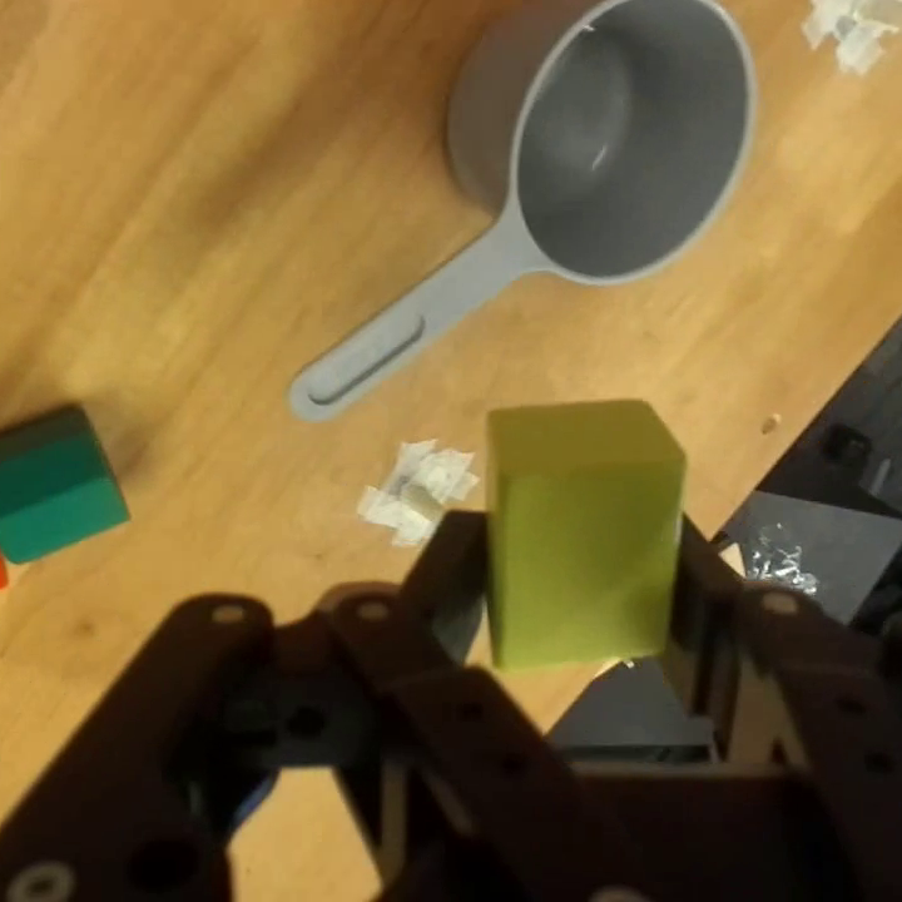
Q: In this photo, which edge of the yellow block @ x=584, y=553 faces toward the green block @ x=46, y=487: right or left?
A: Left.
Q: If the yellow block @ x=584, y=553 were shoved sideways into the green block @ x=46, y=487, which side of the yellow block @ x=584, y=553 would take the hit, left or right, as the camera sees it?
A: Left.
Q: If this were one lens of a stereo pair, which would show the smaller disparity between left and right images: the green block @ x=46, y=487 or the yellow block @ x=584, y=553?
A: The green block.
